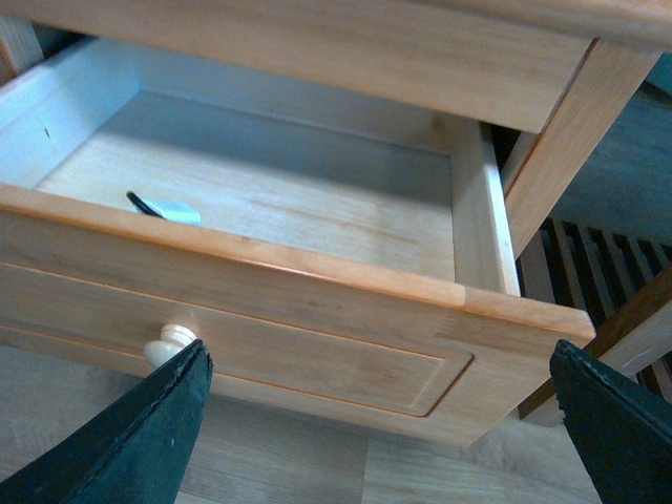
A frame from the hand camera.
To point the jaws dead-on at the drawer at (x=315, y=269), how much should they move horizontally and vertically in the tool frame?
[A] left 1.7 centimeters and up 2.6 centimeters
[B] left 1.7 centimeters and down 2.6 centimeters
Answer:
B
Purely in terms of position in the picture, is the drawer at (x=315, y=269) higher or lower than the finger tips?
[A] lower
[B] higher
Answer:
B
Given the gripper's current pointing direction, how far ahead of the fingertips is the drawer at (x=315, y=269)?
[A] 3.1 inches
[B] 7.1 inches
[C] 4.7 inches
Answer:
A
